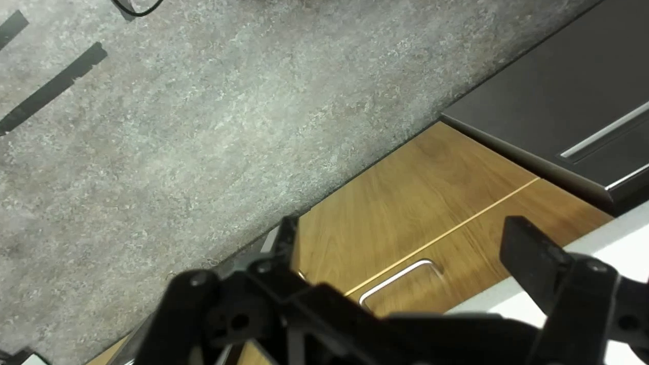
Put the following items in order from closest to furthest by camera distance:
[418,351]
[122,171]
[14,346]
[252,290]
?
[418,351] < [252,290] < [122,171] < [14,346]

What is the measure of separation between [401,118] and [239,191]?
1.905ft

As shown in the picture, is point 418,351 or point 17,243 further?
point 17,243

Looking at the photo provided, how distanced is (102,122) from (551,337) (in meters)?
1.398

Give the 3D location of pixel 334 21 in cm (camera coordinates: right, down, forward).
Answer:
(2.9, -46.8, 109.4)

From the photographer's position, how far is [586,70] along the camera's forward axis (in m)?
0.639

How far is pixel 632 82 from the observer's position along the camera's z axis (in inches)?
19.80

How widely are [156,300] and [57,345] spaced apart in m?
0.488

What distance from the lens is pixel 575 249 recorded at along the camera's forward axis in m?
0.329

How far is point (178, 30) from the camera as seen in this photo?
3.699ft

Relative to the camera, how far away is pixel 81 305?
56.44 inches

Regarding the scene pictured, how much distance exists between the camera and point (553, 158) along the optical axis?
472 mm

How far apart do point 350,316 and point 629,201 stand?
401 mm

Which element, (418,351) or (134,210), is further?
(134,210)

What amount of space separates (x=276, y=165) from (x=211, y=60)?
375 millimetres

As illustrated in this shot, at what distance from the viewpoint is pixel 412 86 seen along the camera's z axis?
44.61 inches

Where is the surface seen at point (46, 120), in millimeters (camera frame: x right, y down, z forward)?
(-909, -202, 1234)

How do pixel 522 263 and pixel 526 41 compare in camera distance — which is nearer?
pixel 522 263

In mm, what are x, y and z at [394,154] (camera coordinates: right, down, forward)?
(197, -80, 1062)

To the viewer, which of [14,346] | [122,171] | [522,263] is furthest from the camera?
[14,346]

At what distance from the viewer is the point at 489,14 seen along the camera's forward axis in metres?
1.066

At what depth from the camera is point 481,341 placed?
0.087 m

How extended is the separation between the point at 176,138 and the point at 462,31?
3.068ft
